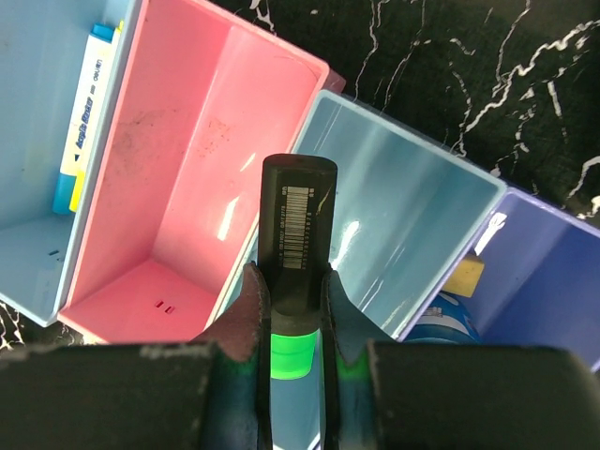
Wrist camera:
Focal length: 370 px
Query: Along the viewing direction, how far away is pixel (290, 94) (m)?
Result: It's roughly 0.20 meters from the lens.
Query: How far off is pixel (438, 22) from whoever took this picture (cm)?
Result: Its depth is about 18 centimeters.
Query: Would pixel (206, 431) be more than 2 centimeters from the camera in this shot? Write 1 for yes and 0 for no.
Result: 1
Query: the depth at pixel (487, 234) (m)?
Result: Somewhere near 0.21 meters.
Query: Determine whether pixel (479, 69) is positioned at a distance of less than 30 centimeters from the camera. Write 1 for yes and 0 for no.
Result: 1
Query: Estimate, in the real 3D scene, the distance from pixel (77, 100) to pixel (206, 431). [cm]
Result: approx 23 centimeters
